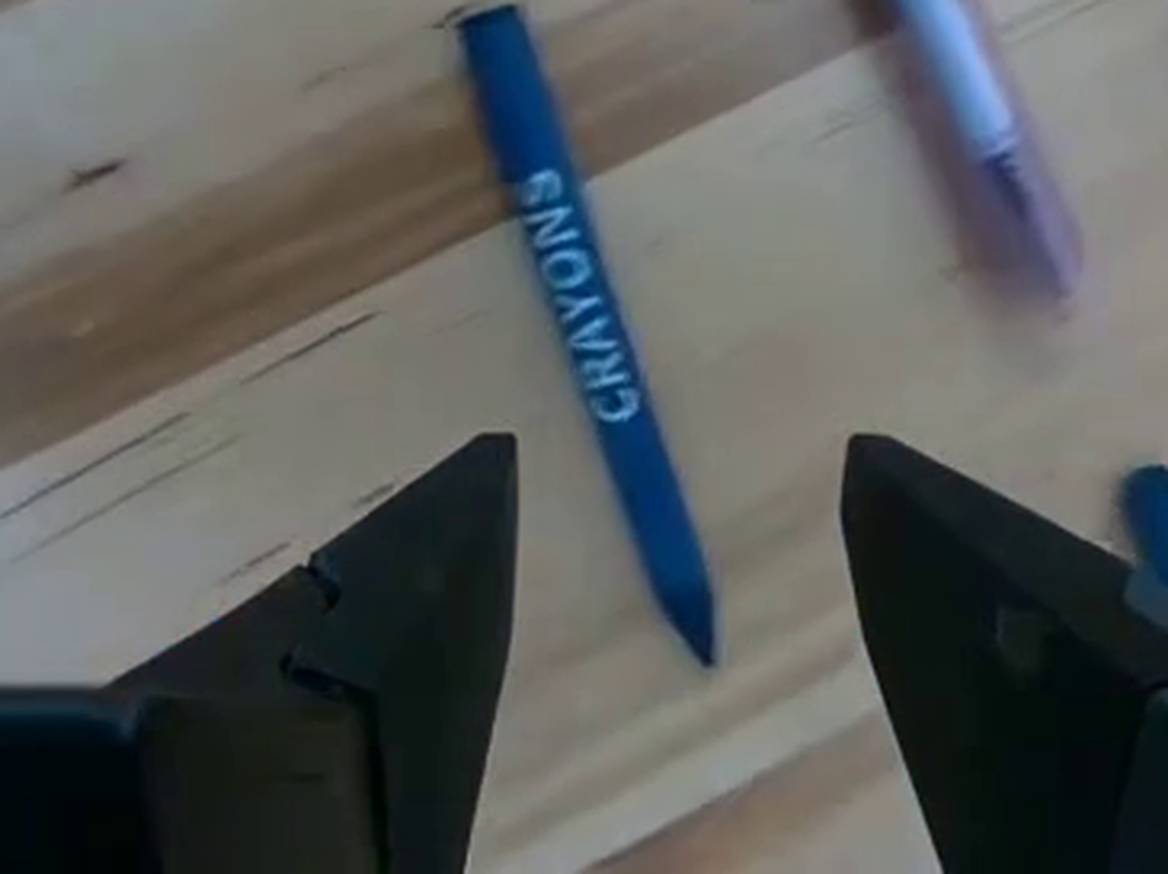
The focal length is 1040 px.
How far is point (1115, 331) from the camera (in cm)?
14.5
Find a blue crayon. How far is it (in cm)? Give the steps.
Location: (590, 388)
Edges: (485, 12), (696, 657)
Span in pixels = √((696 - 485)² + (657 - 12)²) = 679 px
Real span ≈ 8.8 cm
Distance from the camera = focal length × real span / span in pixels = 1040 × 8.8 / 679 = 13.5 cm
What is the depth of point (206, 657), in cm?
6.2
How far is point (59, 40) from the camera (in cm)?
11.3
